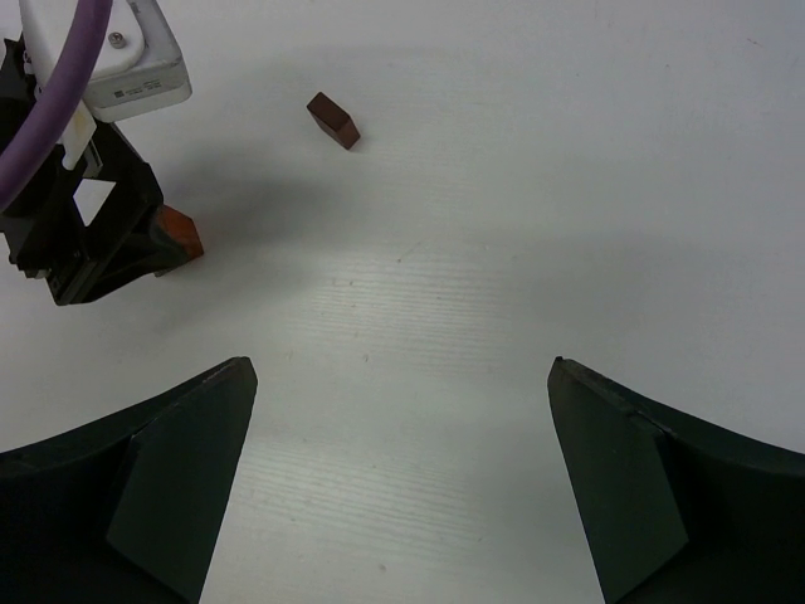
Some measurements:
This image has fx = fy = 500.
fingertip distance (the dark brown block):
22.1 centimetres.
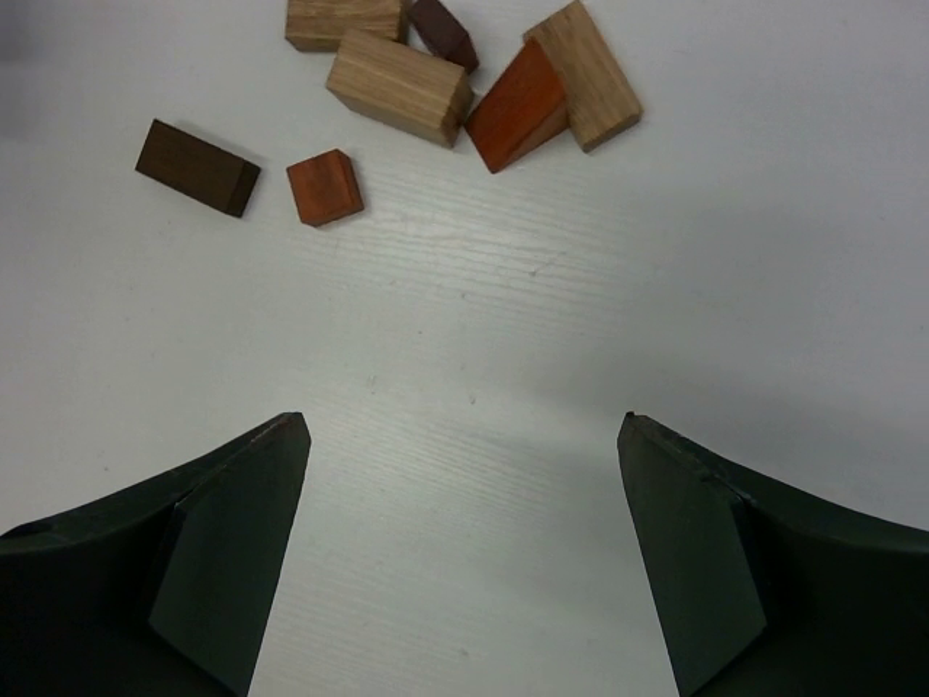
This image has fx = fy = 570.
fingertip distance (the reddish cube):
17.4 centimetres.
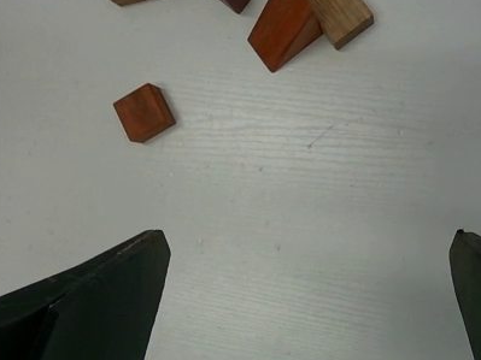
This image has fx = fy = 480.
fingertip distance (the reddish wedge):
17.3 centimetres.
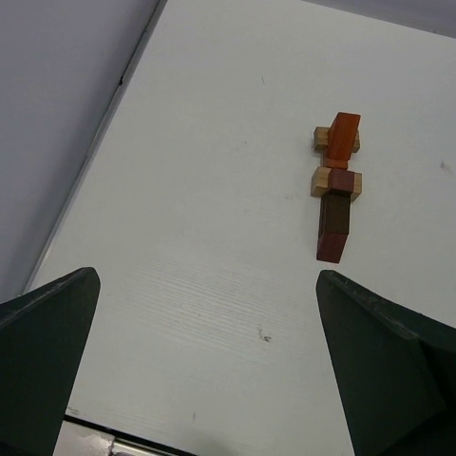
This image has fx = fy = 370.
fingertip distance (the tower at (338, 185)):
35.5 centimetres.
